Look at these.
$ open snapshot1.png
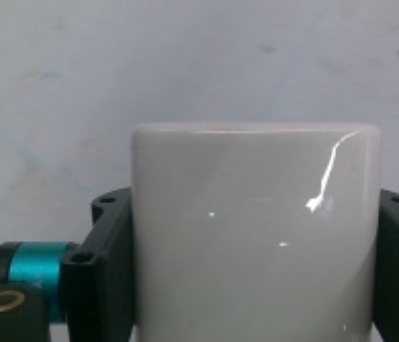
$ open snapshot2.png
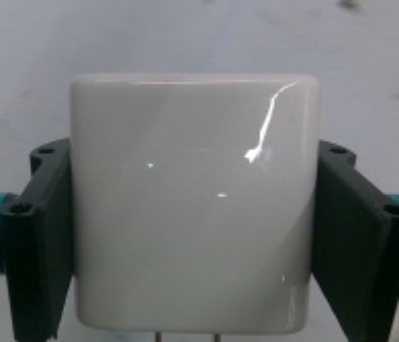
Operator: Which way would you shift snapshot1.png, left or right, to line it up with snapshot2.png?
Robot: left
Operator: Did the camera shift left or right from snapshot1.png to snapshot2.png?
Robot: right
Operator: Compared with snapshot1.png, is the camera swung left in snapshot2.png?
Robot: no
